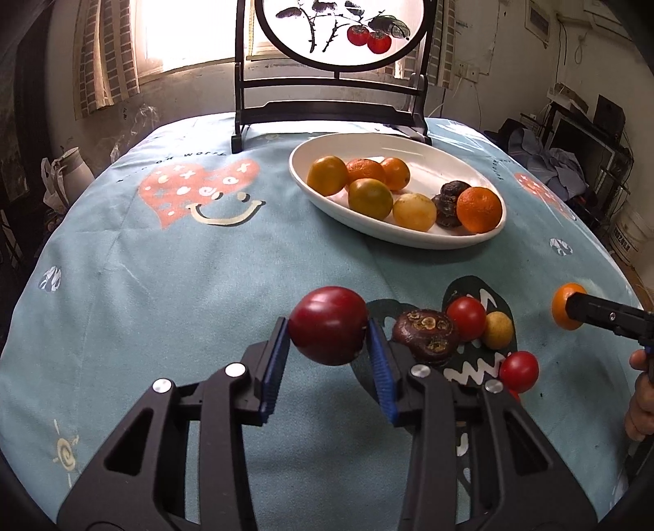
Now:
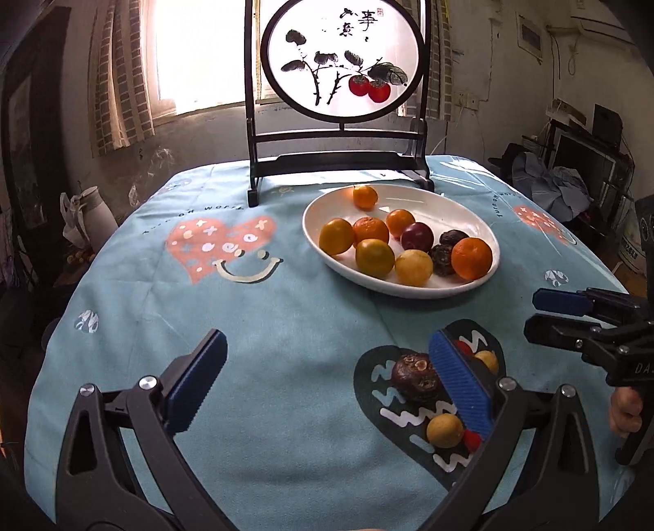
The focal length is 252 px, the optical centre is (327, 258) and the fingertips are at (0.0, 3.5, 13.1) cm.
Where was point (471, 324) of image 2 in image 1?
[478, 282]
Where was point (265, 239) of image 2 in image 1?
[247, 182]
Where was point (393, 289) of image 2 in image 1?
[393, 234]
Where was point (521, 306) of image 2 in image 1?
[528, 270]
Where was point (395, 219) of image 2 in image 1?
[390, 169]
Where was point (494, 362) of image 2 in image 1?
[508, 326]
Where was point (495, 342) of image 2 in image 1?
[504, 304]
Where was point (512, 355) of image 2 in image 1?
[522, 321]
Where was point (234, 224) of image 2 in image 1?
[214, 168]
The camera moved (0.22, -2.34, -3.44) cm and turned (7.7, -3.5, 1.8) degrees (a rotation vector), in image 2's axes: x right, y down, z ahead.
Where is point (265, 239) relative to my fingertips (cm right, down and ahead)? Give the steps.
In image 1: (247, 182)
Lens distortion: too large to triangulate
Depth by eye ≈ 31.9 cm
Right of the camera ≈ -8.0 cm
Down from the camera ≈ -2.5 cm
From the fingertips = (right, down, depth) - fingertips = (-8.0, -2.5, 31.9) - (0.0, 3.5, 13.1) = (-8.0, -6.0, 18.8) cm
Between the fingers? no
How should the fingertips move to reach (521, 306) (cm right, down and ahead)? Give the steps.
In image 1: (528, 270)
Lens distortion: significant, but it mostly cancels in the depth
Without the rotation = (528, 270) rotated by (-7.7, 3.5, -1.8) degrees = (559, 299)
Disparity in x = 559 - 521 = 38 px
Pixels from centre = 559 - 327 = 232 px
Depth = (focal length * move right - pixels from centre * move ahead) / disparity = (252 * 0.22 - 232 * (-3.44)) / 38 = (55.44 - (-798.08)) / 38 = 853.52 / 38 = 22.5 cm
Right of the camera ≈ 22.7 cm
Down from the camera ≈ 5.5 cm
From the fingertips = (right, down, depth) - fingertips = (22.7, 5.5, 22.5) - (0.0, 3.5, 13.1) = (22.7, 2.0, 9.4) cm
Between the fingers? no
